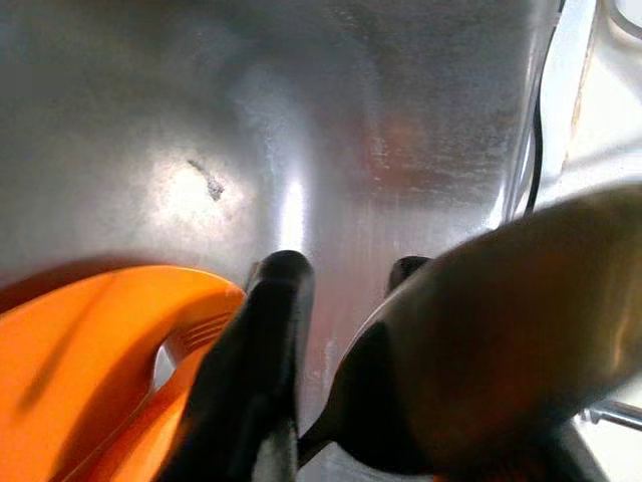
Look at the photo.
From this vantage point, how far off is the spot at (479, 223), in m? About 0.280 m
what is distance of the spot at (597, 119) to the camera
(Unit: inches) About 13.4 in
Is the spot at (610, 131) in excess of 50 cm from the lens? No
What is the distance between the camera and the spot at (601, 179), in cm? About 34.5 cm
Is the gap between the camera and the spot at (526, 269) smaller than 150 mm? Yes
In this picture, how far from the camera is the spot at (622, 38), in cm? About 32.5 cm
